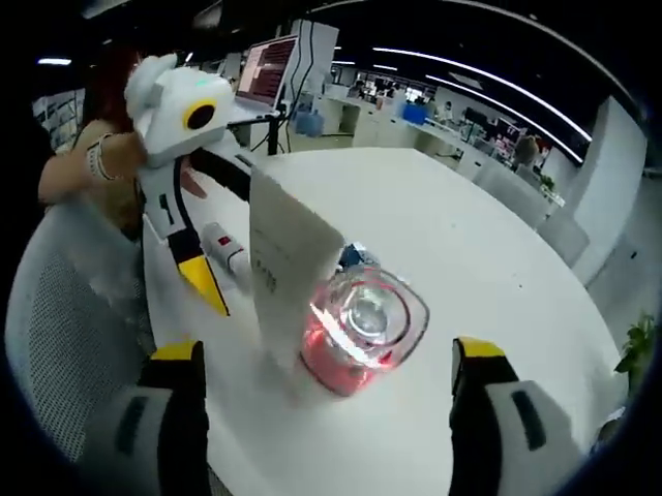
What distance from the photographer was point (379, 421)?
159 millimetres

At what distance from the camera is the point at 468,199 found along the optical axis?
2.035 feet

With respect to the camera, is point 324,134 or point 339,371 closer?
point 339,371

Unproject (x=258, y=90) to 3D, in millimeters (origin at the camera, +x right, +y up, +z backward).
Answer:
(-213, 476, -510)

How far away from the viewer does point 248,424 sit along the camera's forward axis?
139 mm

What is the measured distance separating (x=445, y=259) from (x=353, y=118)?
358.6cm

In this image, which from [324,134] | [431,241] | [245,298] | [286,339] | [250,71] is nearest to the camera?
[286,339]

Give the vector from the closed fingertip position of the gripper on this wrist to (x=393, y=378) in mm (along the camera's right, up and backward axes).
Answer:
(58, -86, -68)

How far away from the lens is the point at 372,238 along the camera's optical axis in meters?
0.37

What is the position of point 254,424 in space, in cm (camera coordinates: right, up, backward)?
(-6.7, -16.1, -14.1)

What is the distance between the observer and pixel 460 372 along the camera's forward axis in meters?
0.07

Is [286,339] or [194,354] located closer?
[194,354]

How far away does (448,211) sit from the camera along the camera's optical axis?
512 millimetres

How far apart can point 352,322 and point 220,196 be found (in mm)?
413

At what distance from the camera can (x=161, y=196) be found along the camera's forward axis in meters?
0.12

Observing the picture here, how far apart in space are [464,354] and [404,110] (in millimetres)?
3021

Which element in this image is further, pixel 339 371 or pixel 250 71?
pixel 250 71

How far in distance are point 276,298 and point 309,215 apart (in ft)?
0.17

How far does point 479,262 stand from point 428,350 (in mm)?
259

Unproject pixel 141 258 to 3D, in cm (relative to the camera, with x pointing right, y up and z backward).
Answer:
(-29.3, -1.8, -24.8)

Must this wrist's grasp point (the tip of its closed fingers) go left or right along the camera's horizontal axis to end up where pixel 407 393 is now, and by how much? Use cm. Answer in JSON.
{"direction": "right", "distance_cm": 7.2}

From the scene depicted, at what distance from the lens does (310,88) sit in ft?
10.28

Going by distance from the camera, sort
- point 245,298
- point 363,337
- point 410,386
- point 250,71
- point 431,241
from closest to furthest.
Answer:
point 363,337
point 410,386
point 245,298
point 431,241
point 250,71

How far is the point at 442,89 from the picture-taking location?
12.047ft

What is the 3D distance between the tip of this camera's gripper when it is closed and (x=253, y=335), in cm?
13.0

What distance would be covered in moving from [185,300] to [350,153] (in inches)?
26.24

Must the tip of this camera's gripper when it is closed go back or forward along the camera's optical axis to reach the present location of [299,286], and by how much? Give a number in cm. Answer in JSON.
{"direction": "back", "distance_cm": 4.4}
